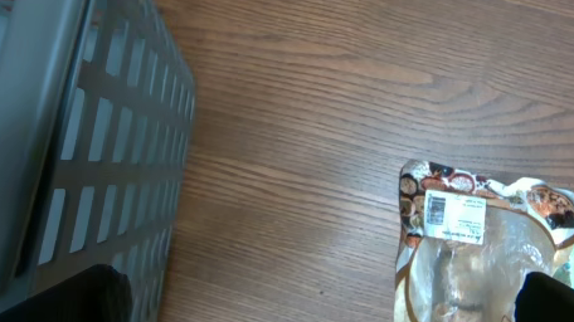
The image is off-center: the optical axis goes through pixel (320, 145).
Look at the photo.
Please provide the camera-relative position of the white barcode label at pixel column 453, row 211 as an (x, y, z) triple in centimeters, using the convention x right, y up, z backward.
(11.1, -5.5, -34.0)
